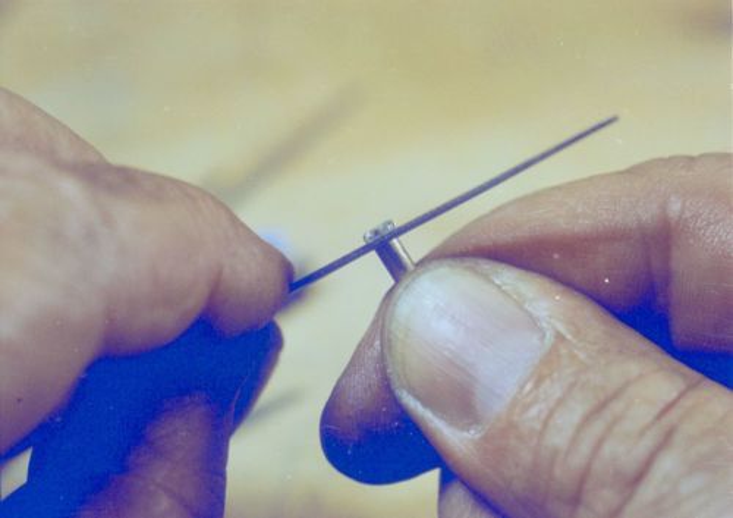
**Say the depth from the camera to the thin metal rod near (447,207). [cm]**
It's about 12.8 centimeters away.

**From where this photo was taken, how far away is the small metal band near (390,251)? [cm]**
12.9 centimeters, roughly.

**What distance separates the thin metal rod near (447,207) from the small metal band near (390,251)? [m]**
About 0.007 meters, straight-line.

